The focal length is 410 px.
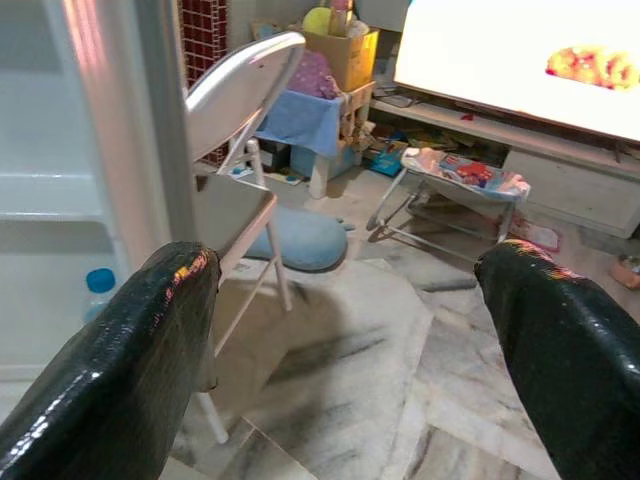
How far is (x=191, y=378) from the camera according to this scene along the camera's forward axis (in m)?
0.085

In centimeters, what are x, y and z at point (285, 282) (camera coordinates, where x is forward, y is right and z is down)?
(112.2, -9.3, 13.2)

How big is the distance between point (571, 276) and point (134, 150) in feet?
1.313

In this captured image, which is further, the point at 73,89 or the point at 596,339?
the point at 73,89

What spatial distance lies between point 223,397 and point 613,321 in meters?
0.979

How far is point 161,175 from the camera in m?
0.440

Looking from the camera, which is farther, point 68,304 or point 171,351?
point 68,304

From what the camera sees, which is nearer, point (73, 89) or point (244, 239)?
point (73, 89)

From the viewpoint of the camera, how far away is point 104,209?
378mm

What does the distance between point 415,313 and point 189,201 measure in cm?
91.3

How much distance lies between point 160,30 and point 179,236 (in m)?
0.227

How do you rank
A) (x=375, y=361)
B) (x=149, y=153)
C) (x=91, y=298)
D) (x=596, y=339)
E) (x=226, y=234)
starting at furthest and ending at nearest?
(x=375, y=361)
(x=226, y=234)
(x=91, y=298)
(x=149, y=153)
(x=596, y=339)

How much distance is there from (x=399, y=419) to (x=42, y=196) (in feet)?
2.783

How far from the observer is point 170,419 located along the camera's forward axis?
0.075 m

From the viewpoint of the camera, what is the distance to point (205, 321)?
0.295 ft

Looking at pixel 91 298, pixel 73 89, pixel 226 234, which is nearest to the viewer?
pixel 73 89

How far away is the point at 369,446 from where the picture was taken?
881mm

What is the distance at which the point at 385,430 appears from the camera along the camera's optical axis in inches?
35.92

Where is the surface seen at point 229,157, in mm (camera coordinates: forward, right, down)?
(947, -210, -181)

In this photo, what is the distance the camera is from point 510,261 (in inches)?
3.42

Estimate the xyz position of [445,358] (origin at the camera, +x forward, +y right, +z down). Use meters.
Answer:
(1.092, 0.343, 0.336)

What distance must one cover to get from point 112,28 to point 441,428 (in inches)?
38.33

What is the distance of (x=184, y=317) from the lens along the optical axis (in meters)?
0.075
